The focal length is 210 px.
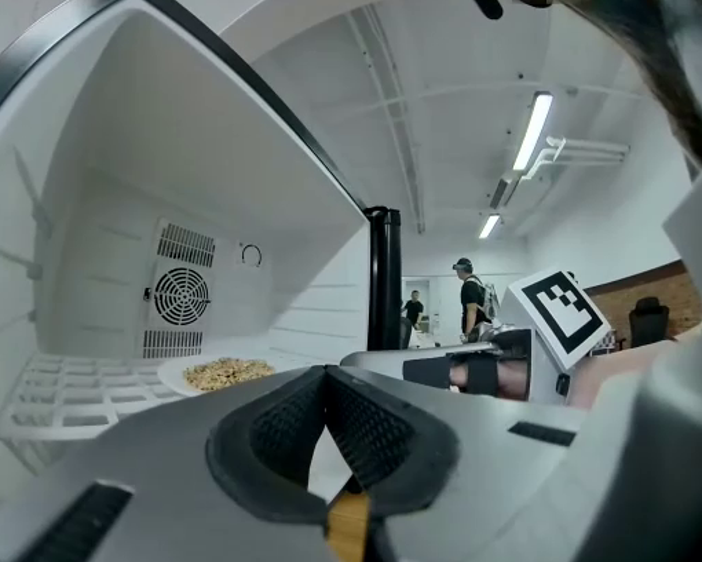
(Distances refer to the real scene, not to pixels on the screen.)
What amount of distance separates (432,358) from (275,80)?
2652mm

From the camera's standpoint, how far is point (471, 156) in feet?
8.317

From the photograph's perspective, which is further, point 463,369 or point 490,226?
point 490,226

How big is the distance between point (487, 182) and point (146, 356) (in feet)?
13.829

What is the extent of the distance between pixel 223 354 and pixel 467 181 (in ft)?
12.866

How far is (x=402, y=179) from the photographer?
3.162 metres

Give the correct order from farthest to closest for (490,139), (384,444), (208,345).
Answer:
(490,139)
(208,345)
(384,444)

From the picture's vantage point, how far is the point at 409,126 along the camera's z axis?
215.2cm

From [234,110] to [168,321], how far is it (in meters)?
0.261

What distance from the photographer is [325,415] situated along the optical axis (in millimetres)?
104

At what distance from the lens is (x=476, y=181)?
3045 mm

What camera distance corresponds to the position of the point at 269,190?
0.223 meters

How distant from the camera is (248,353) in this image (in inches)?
13.40

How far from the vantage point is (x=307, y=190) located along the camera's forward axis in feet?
0.767

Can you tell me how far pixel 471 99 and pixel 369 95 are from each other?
1.136m

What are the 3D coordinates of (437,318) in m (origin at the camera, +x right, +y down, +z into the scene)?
(2.003, 0.883, 4.750)

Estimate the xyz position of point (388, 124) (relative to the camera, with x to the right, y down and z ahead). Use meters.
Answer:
(0.510, -1.852, 2.126)

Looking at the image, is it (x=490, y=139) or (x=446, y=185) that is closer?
(x=490, y=139)

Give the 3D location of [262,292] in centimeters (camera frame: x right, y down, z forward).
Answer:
(-16.9, 2.4, 37.5)

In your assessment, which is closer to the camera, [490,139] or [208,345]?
[208,345]

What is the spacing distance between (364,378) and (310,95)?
266.9 cm

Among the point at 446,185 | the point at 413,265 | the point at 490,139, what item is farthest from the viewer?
the point at 413,265

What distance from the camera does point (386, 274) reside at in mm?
331
